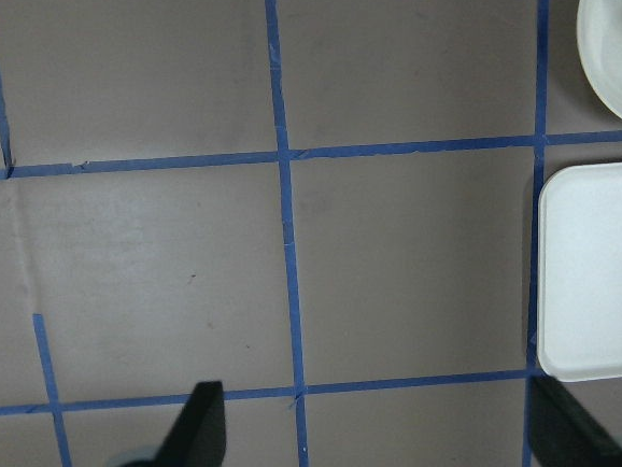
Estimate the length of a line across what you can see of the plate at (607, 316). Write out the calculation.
Physical span ≈ 22.2 cm
Opposite edges: (608, 164), (608, 377)
Span in the image = 377 - 164 = 213 px
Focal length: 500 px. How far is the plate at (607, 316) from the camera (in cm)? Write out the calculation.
Distance from the camera = focal length * physical span / span in the image = 500 * 22.2 / 213 = 52.1 cm
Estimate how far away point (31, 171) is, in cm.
45.1
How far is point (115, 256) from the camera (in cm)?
47.1
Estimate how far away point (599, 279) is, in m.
0.49
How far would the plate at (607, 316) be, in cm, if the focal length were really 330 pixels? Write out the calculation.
Distance from the camera = focal length * physical span / span in the image = 330 * 22.2 / 213 = 34.4 cm
